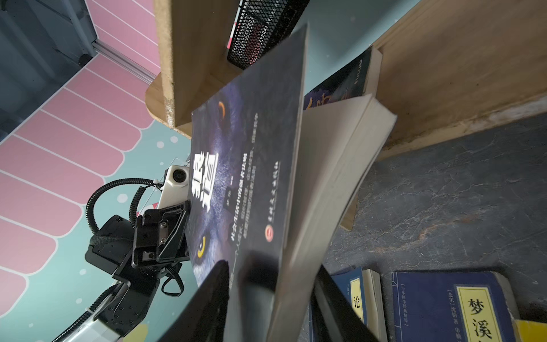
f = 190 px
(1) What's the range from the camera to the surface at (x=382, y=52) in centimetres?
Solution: 25.2
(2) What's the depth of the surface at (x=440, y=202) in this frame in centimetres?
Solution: 30.6
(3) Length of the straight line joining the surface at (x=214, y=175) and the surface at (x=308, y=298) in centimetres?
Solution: 10.6
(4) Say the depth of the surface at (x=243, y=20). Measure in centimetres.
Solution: 30.7
